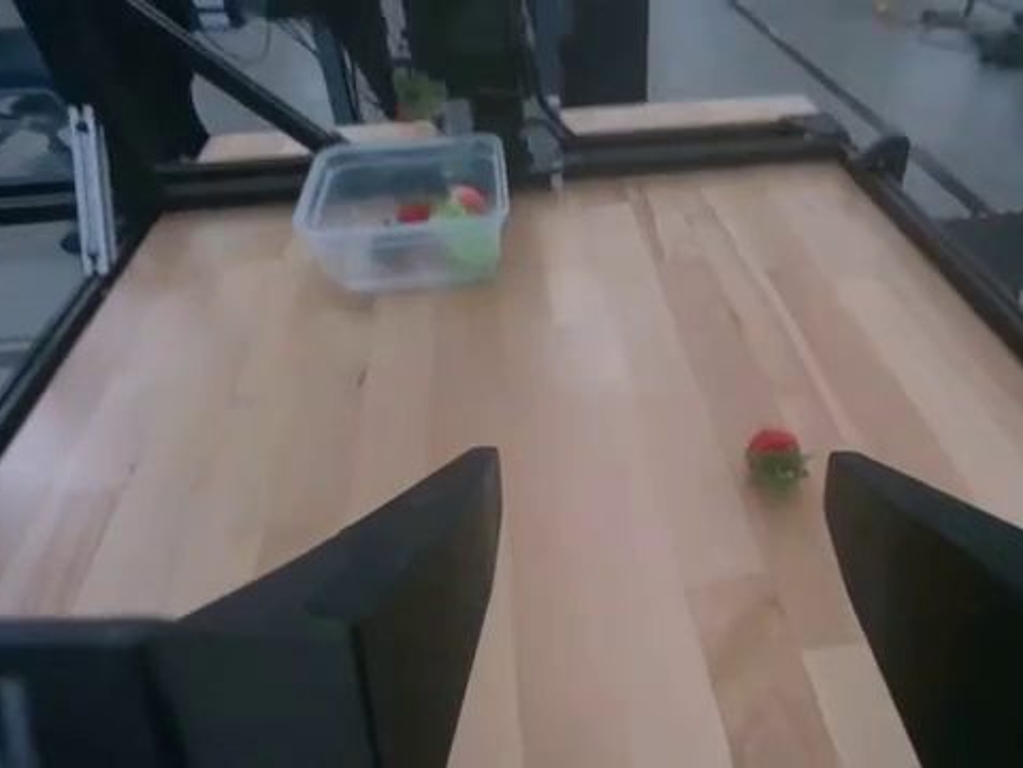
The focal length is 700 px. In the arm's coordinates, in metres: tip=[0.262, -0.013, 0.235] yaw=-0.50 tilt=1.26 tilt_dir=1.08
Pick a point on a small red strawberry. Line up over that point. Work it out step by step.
Small red strawberry: at (776, 459)
Spot straight below the gripper: below the picture
Offset right in the picture ≈ 0.093 m
Offset up in the picture ≈ 0.225 m
Picture right, in the arm's axes = (cos(yaw), sin(yaw)) = (cos(-0.50), sin(-0.50)) = (0.878, -0.479)
Picture up, in the arm's axes = (-sin(yaw), cos(yaw)) = (0.479, 0.878)
Move = offset right * picture right + offset up * picture up = 0.093 * (0.878, -0.479) + 0.225 * (0.479, 0.878) = (0.189, 0.153) m
New position = tip + move = (0.262, -0.013) + (0.189, 0.153) = (0.451, 0.140) m
Length of the move = sqrt(0.189^2 + 0.153^2) = 0.243 m
Lined up before moving (within 0.02 m)? 0.243 >= 0.02, so no
